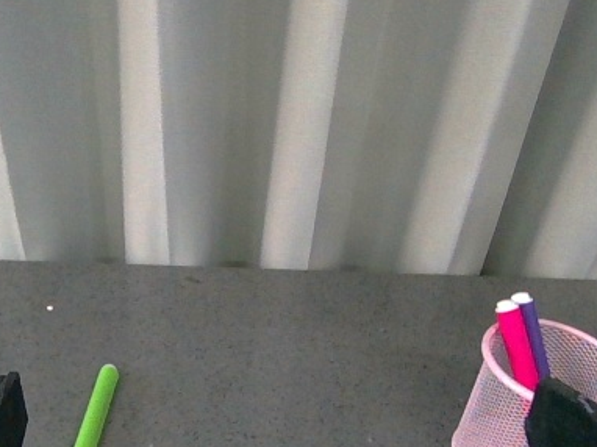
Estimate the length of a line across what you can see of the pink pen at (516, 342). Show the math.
True size ≈ 5.7 cm
Edge pixels: (505, 301), (529, 388)
Size in pixels = √((529 − 505)² + (388 − 301)²) = 90 px
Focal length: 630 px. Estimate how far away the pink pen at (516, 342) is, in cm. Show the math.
Distance from the camera = focal length × true size ÷ size in pixels = 630 × 5.7 ÷ 90 = 39.9 cm
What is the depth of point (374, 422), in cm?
48.1
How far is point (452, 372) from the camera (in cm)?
53.7
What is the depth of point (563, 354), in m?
0.44
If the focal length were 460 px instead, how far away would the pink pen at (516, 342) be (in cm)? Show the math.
Distance from the camera = focal length × true size ÷ size in pixels = 460 × 5.7 ÷ 90 = 29.1 cm
